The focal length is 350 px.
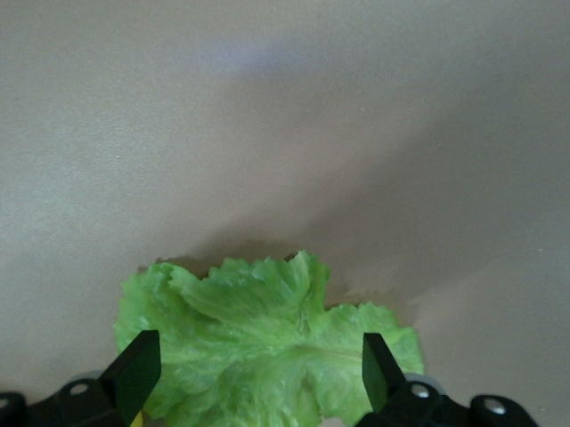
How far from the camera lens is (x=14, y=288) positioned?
16.7 cm

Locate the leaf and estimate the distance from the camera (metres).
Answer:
(267, 347), 0.177 metres

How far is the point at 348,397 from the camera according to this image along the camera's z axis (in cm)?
17.5

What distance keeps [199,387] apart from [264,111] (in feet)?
0.47

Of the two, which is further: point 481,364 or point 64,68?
point 481,364

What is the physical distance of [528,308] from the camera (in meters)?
0.19

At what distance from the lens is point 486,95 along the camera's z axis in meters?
0.16

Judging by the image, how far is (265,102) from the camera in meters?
0.15

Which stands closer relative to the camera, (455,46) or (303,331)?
(455,46)

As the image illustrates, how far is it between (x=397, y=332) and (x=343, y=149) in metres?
0.10

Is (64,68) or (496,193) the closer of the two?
(64,68)

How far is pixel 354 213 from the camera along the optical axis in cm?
16.8

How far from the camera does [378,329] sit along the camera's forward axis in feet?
0.59

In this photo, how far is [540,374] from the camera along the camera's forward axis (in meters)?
0.20

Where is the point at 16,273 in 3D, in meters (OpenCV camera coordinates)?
(-0.131, 0.028, 0.165)

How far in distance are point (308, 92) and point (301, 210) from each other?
0.05 metres

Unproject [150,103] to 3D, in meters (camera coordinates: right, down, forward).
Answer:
(-0.059, -0.048, 0.148)

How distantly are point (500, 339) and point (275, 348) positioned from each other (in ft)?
0.42
